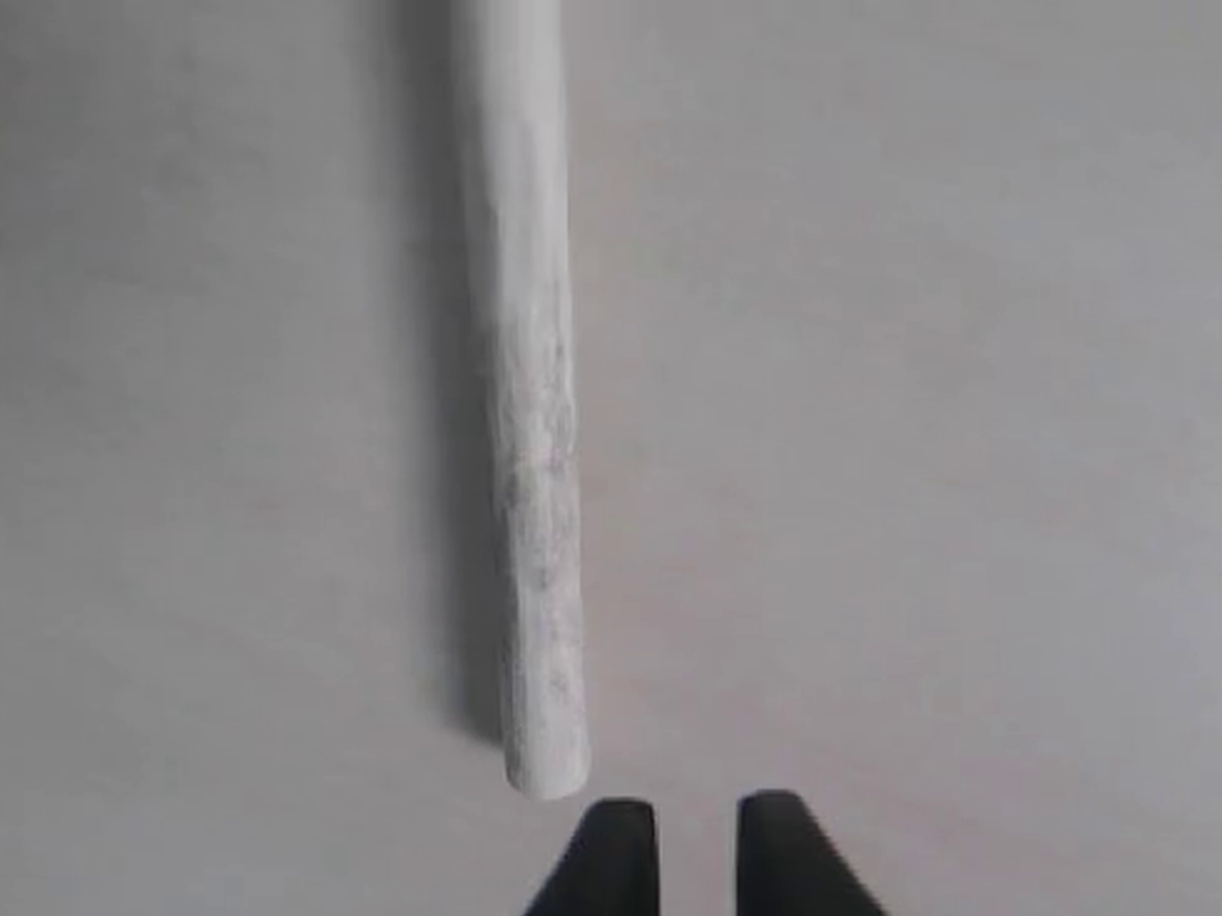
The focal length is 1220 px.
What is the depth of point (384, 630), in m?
0.200
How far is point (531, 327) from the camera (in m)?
0.170
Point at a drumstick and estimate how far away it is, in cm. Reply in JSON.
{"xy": [536, 399], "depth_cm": 17.3}
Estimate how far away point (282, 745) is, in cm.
21.0
